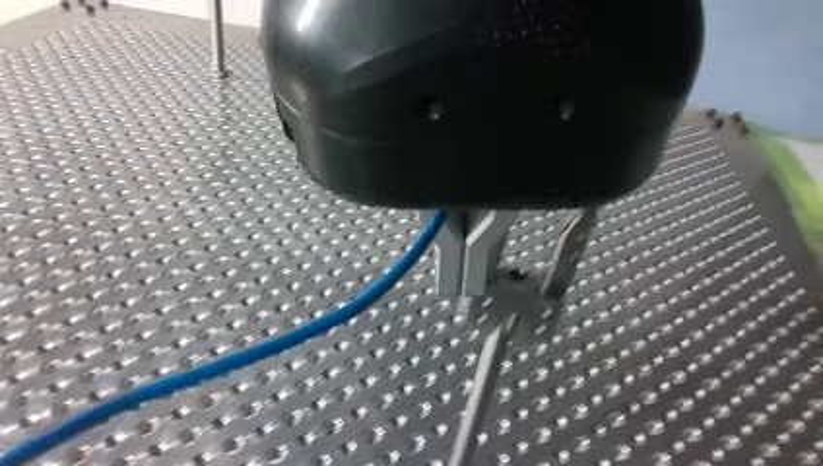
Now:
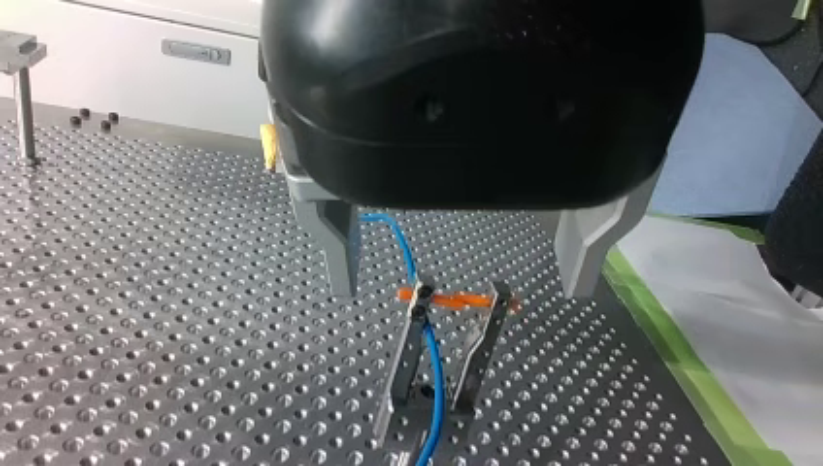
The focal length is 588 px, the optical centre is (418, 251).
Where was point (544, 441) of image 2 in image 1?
[680, 378]
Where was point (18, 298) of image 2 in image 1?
[197, 186]
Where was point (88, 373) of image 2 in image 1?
[244, 254]
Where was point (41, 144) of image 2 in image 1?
[232, 60]
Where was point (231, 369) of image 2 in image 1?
[366, 265]
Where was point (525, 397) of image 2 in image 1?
[666, 331]
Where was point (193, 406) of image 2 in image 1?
[327, 292]
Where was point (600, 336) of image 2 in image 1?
[774, 280]
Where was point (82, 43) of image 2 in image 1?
out of view
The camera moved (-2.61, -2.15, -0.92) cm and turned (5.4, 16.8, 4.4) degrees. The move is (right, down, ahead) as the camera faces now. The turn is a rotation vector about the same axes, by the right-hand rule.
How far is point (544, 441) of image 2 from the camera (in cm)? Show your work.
Match in image 1: (680, 378)
Lens distortion: small
With the camera's turn undone = (680, 378) rotated by (-5.4, -16.8, -4.4) degrees = (506, 411)
Parallax in x = 506 − 544 = -38 px
Pixels from centre = 506 − 418 = 88 px
Depth = (focal length × move right − pixels from centre × move ahead) ÷ parallax = (588 × (-2.61) − 88 × (-0.92)) ÷ (-38) = (-1534.68 − (-80.96)) ÷ (-38) = -1453.72 ÷ (-38) = 38.3 cm
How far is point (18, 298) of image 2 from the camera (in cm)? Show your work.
Match in image 1: (197, 186)
Lens distortion: small
With the camera's turn undone = (197, 186) rotated by (-5.4, -16.8, -4.4) degrees = (-33, 263)
Parallax in x = -33 − 18 = -51 px
Pixels from centre = -33 − 418 = -451 px
Depth = (focal length × move right − pixels from centre × move ahead) ÷ parallax = (588 × (-2.61) − (-451) × (-0.92)) ÷ (-51) = (-1534.68 − 414.92) ÷ (-51) = -1949.6 ÷ (-51) = 38.2 cm
